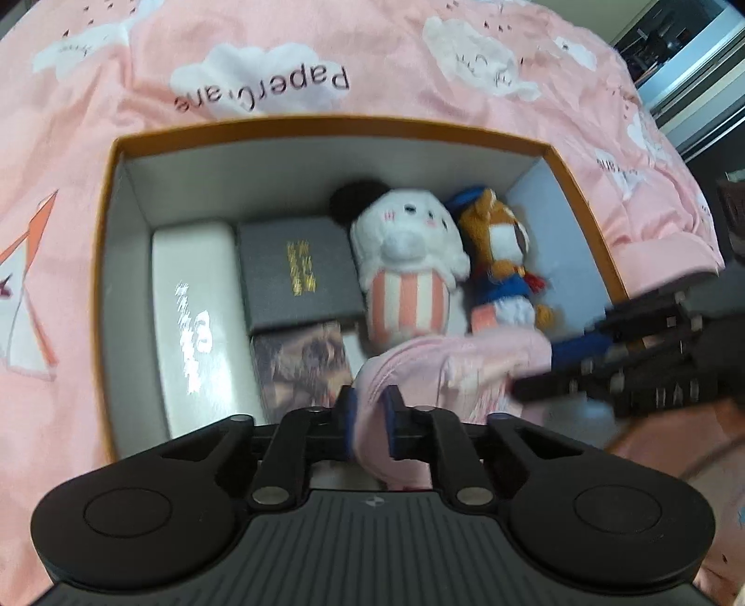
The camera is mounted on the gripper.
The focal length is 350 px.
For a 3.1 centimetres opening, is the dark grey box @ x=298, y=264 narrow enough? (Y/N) N
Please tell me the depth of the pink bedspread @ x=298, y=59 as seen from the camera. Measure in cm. 23.2
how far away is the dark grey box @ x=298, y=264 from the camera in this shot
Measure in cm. 21.4
